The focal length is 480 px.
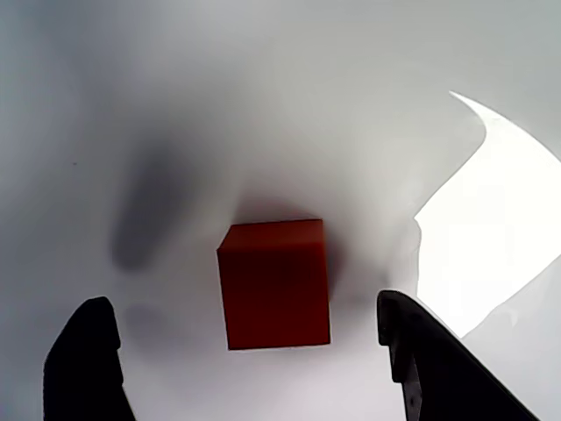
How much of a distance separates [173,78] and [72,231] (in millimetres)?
43

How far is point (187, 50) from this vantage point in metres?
0.094

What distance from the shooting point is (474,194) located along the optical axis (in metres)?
0.103

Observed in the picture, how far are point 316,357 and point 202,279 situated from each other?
0.104 feet

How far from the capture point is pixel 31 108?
93mm

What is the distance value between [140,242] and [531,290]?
9.4 cm

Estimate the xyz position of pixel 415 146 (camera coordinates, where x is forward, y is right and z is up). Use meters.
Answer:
(0.100, 0.021, 0.013)

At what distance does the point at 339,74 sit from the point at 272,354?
64 millimetres

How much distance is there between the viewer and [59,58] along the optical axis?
92 millimetres

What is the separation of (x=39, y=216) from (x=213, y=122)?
0.161 ft

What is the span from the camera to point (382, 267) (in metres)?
0.104

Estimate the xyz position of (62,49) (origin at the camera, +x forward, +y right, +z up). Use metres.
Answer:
(0.092, -0.059, 0.037)

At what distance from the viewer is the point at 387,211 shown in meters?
0.102

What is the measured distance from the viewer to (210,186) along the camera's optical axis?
0.326 ft

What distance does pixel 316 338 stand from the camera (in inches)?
3.40

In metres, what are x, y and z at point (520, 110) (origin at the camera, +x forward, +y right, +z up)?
(0.100, 0.047, 0.023)

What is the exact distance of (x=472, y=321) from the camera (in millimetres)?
108

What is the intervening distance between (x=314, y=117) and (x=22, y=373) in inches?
4.21
